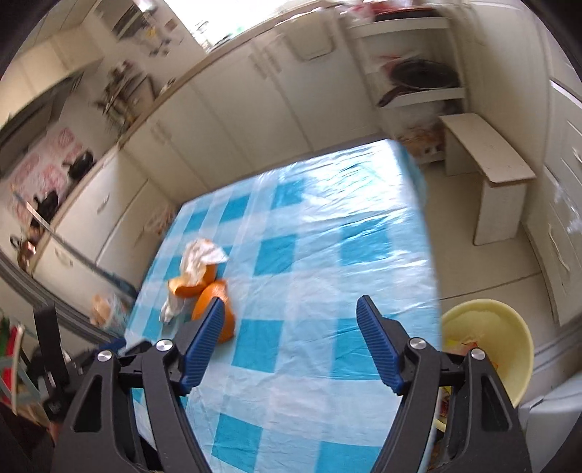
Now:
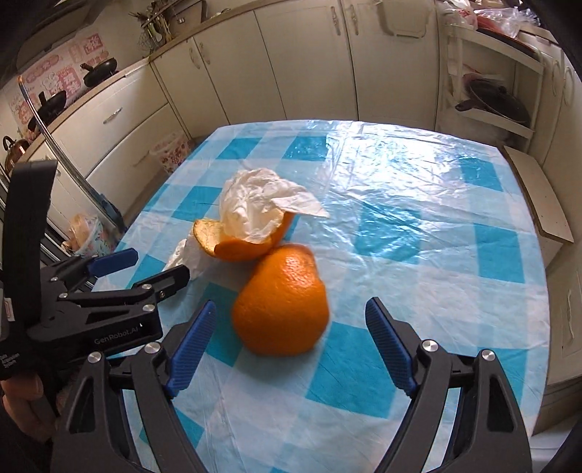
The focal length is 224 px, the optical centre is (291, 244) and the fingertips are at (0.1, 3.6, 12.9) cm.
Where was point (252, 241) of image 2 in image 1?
[190, 285]
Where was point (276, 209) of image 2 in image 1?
[202, 264]
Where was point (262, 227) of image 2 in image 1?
[197, 276]
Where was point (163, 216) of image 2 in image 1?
[158, 281]
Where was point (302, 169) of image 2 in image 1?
[231, 227]
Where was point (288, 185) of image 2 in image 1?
[208, 247]
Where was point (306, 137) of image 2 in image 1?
[233, 201]
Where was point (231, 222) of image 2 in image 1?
[186, 276]
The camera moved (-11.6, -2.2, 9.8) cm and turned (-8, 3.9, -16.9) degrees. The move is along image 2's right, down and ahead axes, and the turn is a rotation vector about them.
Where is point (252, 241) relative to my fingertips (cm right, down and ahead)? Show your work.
In image 1: (190, 285)
Lens distortion: too large to triangulate
Depth ≈ 14.7 cm
Right of the camera = (x - centre x) · depth / focal length = (252 - 291) · 14.7 / 224 = -2.6 cm
Down from the camera = (y - centre y) · depth / focal length = (241 - 244) · 14.7 / 224 = -0.2 cm
Offset = (right, down, depth) - fingertips = (-2.6, -0.2, 14.7) - (0.1, 3.6, 12.9) = (-2.7, -3.8, 1.8) cm
Between the fingers? no
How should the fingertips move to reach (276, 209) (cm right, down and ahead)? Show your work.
In image 1: (202, 264)
Lens distortion: too large to triangulate
Depth ≈ 16.2 cm
Right of the camera = (x - centre x) · depth / focal length = (276 - 291) · 16.2 / 224 = -1.1 cm
Down from the camera = (y - centre y) · depth / focal length = (209 - 244) · 16.2 / 224 = -2.5 cm
Offset = (right, down, depth) - fingertips = (-1.1, -2.5, 16.2) - (0.1, 3.6, 12.9) = (-1.2, -6.1, 3.3) cm
Between the fingers? no
